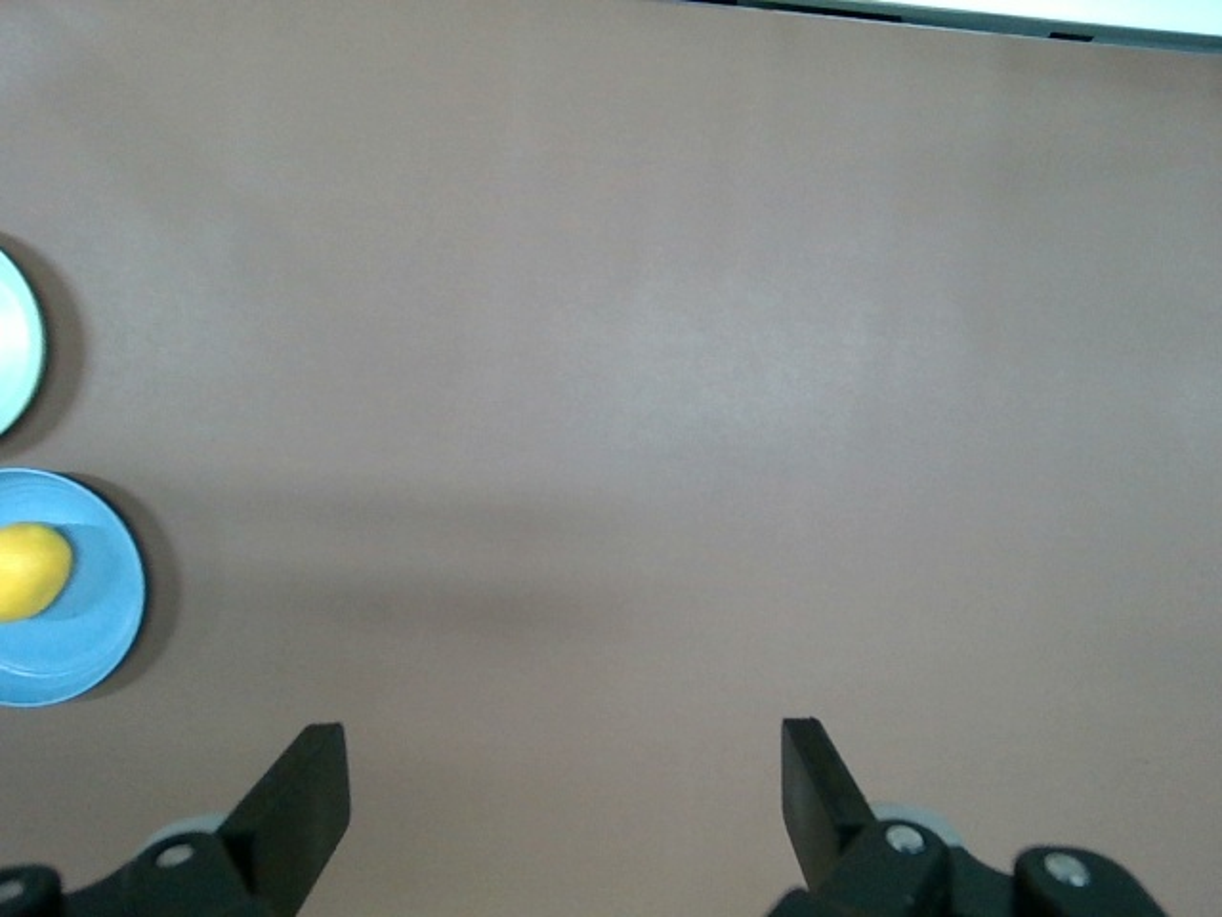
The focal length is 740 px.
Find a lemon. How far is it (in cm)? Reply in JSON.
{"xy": [35, 554], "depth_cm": 57.7}
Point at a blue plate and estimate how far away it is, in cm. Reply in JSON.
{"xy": [62, 650], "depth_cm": 63.0}
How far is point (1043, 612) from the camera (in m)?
0.632
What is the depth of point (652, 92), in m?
0.611
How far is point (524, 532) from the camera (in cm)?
63.2
